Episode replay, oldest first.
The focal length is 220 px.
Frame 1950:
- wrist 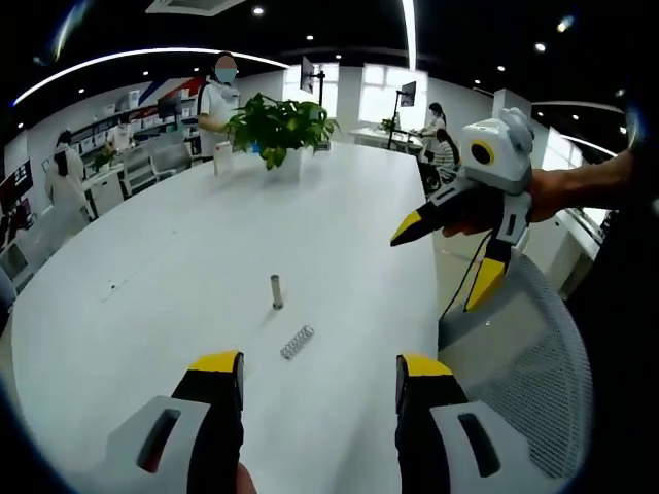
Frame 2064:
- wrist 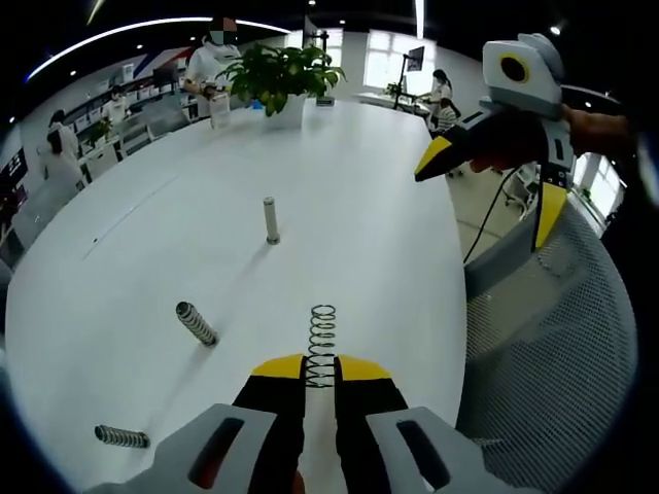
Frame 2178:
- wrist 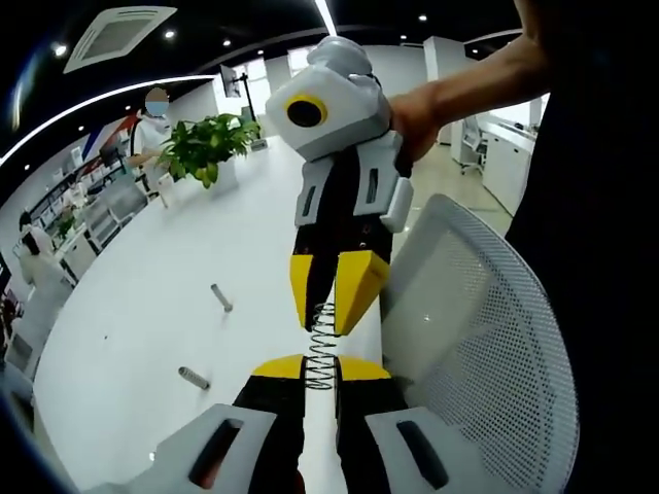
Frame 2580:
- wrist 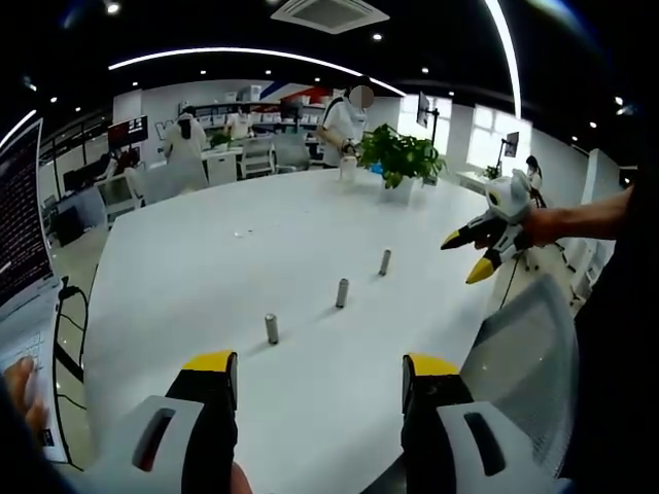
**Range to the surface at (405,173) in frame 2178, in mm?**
130 mm

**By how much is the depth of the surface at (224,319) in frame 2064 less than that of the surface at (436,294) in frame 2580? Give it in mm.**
223 mm

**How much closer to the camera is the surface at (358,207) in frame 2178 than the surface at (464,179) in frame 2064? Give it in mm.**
2355 mm

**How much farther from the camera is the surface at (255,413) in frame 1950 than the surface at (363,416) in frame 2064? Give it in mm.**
128 mm

